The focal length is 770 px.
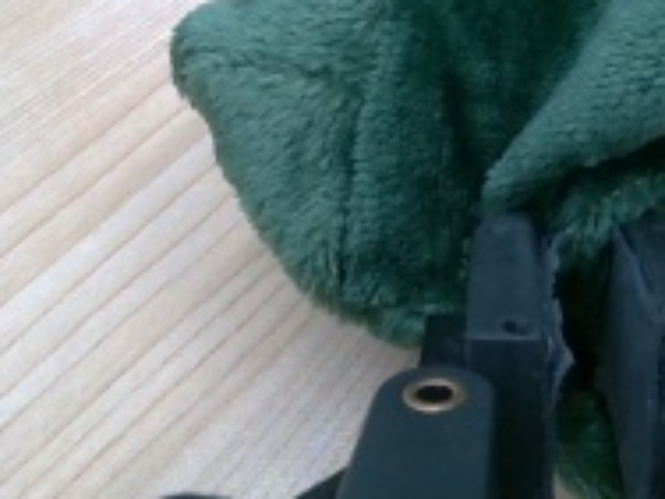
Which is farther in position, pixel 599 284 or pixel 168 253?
pixel 168 253

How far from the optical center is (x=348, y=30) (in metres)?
0.096

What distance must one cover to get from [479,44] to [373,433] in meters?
0.054

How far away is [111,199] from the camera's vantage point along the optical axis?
18.3 cm

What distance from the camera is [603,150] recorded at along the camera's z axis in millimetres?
88

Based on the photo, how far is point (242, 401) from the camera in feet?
0.492

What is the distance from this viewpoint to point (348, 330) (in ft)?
0.494

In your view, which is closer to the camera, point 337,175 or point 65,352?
point 337,175

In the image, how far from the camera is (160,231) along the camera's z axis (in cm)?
17.5

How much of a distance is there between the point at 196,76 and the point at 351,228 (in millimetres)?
30

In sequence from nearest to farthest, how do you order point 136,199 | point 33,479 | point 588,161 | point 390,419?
point 390,419 < point 588,161 < point 33,479 < point 136,199

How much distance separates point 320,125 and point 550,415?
4.5cm

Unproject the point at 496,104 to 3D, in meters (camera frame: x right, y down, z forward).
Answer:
(0.022, -0.019, 0.100)

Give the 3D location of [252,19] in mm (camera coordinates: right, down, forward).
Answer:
(-10, -30, 104)

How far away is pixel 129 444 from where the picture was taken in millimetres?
152

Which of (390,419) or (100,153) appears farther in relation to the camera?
(100,153)

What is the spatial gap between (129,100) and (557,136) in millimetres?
133

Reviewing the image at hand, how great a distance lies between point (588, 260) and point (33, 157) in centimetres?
14.5

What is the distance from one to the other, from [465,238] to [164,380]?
7.7 cm

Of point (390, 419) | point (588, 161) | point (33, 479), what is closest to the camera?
point (390, 419)

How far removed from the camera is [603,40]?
86mm

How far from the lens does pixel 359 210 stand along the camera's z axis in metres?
0.096

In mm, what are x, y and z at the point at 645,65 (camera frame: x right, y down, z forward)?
(35, -21, 81)
